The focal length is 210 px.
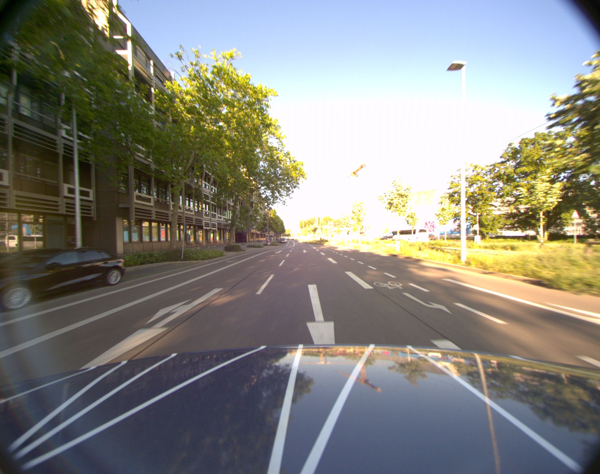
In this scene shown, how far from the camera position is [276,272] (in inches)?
399

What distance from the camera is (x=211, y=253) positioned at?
1770cm

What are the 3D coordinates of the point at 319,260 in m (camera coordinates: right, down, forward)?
(1.24, 1.44, 14.59)

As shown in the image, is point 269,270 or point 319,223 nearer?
point 269,270

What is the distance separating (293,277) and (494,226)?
131ft

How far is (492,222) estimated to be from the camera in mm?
33477

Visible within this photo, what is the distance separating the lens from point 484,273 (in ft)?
24.7

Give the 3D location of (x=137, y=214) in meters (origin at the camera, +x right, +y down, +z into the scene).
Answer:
(-13.40, -2.01, 17.27)

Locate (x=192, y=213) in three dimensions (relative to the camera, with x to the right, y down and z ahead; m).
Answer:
(-13.53, -3.27, 26.37)

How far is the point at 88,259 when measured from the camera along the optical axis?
7.24 meters

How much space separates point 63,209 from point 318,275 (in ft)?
58.4

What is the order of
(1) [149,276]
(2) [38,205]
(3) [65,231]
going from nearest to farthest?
1. (1) [149,276]
2. (2) [38,205]
3. (3) [65,231]

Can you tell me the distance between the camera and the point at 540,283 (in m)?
5.88

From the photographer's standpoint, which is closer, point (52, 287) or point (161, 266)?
point (52, 287)

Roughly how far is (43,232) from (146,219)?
698 centimetres

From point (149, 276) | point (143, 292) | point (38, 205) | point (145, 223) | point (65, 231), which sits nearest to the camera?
point (143, 292)

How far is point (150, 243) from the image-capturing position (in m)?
20.1

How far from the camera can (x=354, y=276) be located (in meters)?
8.44

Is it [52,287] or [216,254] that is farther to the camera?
[216,254]

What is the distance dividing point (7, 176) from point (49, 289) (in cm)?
1168

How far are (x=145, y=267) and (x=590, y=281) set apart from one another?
58.8 feet

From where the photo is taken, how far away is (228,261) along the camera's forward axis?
16.4 metres

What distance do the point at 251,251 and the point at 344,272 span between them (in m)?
20.4
